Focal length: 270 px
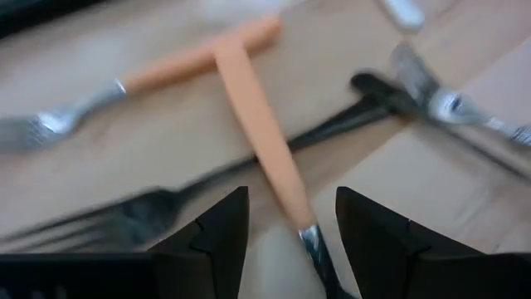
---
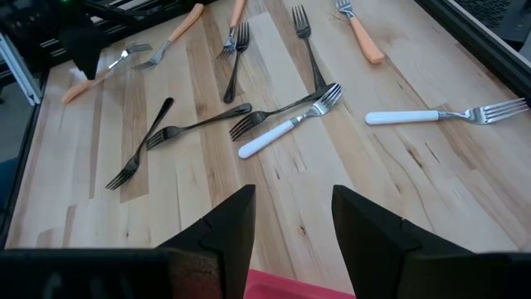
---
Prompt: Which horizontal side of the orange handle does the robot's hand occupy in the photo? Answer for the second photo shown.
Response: left

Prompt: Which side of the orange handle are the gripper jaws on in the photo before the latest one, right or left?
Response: right

